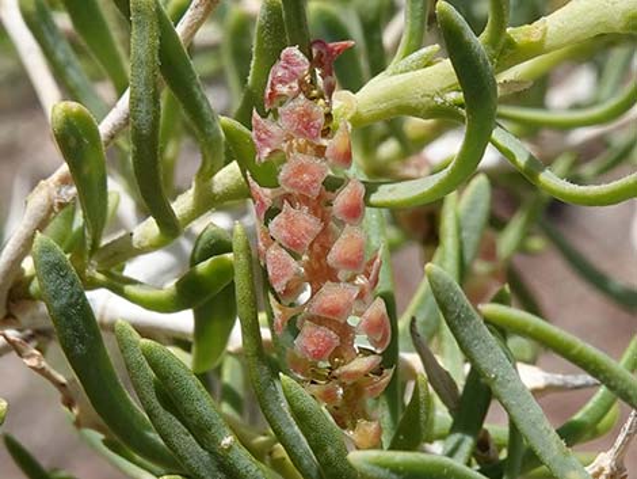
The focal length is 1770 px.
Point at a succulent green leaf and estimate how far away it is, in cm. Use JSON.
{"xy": [92, 352], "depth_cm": 11.2}
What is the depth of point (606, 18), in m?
0.108
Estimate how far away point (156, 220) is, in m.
0.117
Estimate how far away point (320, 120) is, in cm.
10.6
